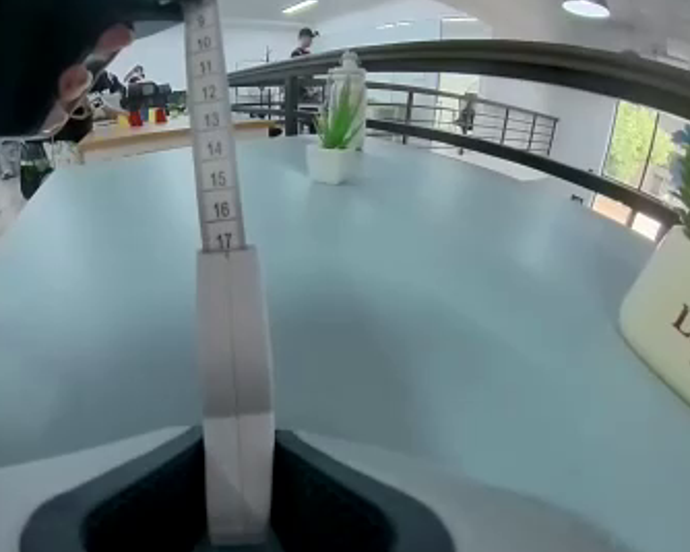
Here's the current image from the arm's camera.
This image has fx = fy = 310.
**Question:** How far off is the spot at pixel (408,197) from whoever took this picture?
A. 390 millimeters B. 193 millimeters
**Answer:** A.

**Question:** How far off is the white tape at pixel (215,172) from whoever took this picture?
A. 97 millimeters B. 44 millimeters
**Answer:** A.

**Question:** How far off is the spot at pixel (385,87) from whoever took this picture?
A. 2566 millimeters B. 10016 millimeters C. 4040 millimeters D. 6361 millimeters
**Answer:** C.

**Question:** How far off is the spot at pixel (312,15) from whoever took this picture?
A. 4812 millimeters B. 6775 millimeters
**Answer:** A.

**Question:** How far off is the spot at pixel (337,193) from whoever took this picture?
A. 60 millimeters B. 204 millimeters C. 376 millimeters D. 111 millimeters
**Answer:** C.

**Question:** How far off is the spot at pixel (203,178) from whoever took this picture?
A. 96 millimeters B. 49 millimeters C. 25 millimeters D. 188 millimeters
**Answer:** A.

